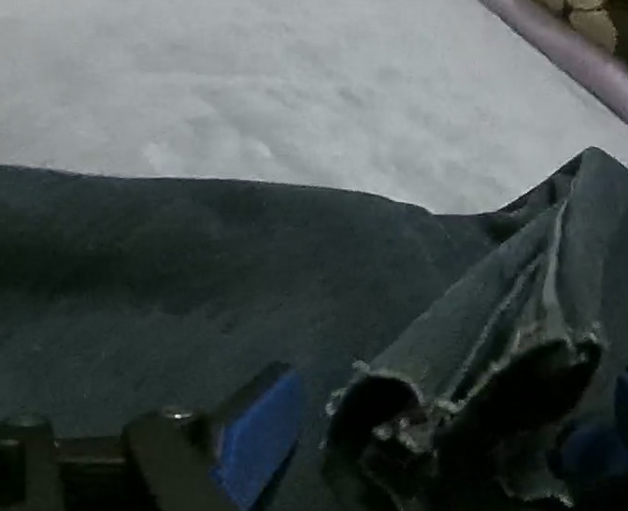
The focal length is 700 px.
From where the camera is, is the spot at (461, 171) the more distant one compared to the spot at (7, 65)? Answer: Yes
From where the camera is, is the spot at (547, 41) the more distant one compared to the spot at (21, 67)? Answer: Yes
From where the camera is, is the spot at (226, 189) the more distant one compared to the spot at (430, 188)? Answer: No
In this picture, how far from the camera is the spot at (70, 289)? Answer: 155 mm
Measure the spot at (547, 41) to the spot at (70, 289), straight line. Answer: 504 mm
